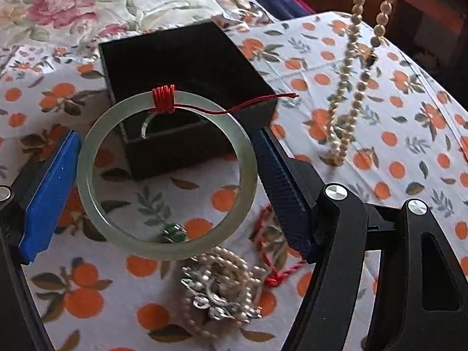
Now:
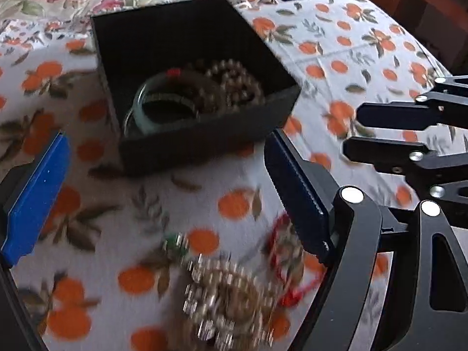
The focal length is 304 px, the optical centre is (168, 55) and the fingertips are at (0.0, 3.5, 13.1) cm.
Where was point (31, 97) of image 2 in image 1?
[49, 114]
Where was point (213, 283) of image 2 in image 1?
[207, 265]
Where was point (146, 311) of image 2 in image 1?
[150, 290]
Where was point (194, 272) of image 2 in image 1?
[190, 256]
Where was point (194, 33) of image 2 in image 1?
[189, 55]
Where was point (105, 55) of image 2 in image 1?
[111, 76]
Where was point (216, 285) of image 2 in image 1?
[209, 266]
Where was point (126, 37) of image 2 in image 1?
[131, 59]
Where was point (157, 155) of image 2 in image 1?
[159, 158]
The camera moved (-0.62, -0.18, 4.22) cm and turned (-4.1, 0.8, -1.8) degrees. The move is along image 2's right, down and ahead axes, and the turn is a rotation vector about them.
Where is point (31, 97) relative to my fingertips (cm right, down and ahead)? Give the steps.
Same point in image 1: (49, 114)
Lens distortion: significant, but it mostly cancels in the depth
With the camera's turn undone = (49, 114) rotated by (4.1, -0.8, 1.8) degrees = (44, 88)
Shift in x = 44 − 31 = 13 px
Pixels from centre = 44 − 168 = -124 px
Depth = (focal length × move right − pixels from centre × move ahead) / shift = (304 × (-0.62) − (-124) × 4.22) / 13 = (-188.48 − (-523.28)) / 13 = 334.8 / 13 = 25.8 cm
Right of the camera ≈ -12.5 cm
Down from the camera ≈ 3.9 cm
Offset = (right, down, depth) − fingertips = (-12.5, 3.9, 25.8) − (0.0, 3.5, 13.1) = (-12.5, 0.4, 12.7) cm
Between the fingers? no
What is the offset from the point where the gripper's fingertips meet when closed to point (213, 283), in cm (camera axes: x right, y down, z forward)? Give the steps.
Same point in image 1: (207, 265)
Lens distortion: too large to triangulate
Depth by eye ≈ 13.4 cm
Right of the camera ≈ 2.6 cm
Down from the camera ≈ 12.8 cm
Offset = (right, down, depth) − fingertips = (2.6, 12.8, 13.4) − (0.0, 3.5, 13.1) = (2.6, 9.3, 0.3) cm
Between the fingers? no
